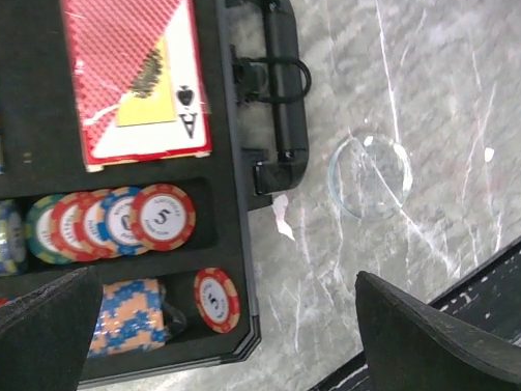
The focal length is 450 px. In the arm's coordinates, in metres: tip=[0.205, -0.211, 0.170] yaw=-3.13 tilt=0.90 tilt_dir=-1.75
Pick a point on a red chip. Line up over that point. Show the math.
Red chip: pixel (164, 212)
Spot straight below the gripper: (189, 256)
Offset right in the image ≈ -0.014 m
Offset up in the image ≈ 0.025 m
Image right, in the arm's axes = (cos(yaw), sin(yaw)) = (cos(-3.13), sin(-3.13)) = (-1.000, -0.012)
Image up, in the arm's axes = (-sin(yaw), cos(yaw)) = (0.012, -1.000)
Move = offset right · image right + offset up · image up = -0.014 · (-1.000, -0.012) + 0.025 · (0.012, -1.000) = (0.014, -0.025) m
New position = tip + move = (0.205, -0.211) + (0.014, -0.025) = (0.219, -0.236) m
Length of the move = √(0.014² + (-0.025)²) = 0.029 m
Lined up to begin with (within 0.02 m)? 0.029 ≥ 0.02, so no
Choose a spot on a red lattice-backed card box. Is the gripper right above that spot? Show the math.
Red lattice-backed card box: pixel (131, 28)
Spot straight below the gripper: (189, 256)
Offset right in the image ≈ -0.034 m
Offset up in the image ≈ 0.119 m
Image right, in the arm's axes = (cos(yaw), sin(yaw)) = (cos(-3.13), sin(-3.13)) = (-1.000, -0.012)
Image up, in the arm's axes = (-sin(yaw), cos(yaw)) = (0.012, -1.000)
Move = offset right · image right + offset up · image up = -0.034 · (-1.000, -0.012) + 0.119 · (0.012, -1.000) = (0.035, -0.119) m
New position = tip + move = (0.205, -0.211) + (0.035, -0.119) = (0.240, -0.330) m
Length of the move = √(0.035² + (-0.119)²) = 0.124 m
Lined up (within 0.02 m)? 0.124 ≥ 0.02, so no
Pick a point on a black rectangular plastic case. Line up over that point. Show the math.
Black rectangular plastic case: pixel (231, 178)
Spot straight below the gripper: (189, 256)
Offset right in the image ≈ 0.023 m
Offset up in the image ≈ 0.044 m
Image right, in the arm's axes = (cos(yaw), sin(yaw)) = (cos(-3.13), sin(-3.13)) = (-1.000, -0.012)
Image up, in the arm's axes = (-sin(yaw), cos(yaw)) = (0.012, -1.000)
Move = offset right · image right + offset up · image up = 0.023 · (-1.000, -0.012) + 0.044 · (0.012, -1.000) = (-0.022, -0.044) m
New position = tip + move = (0.205, -0.211) + (-0.022, -0.044) = (0.183, -0.255) m
Length of the move = √((-0.022)² + (-0.044)²) = 0.049 m
Lined up to begin with (within 0.02 m)? 0.049 ≥ 0.02, so no
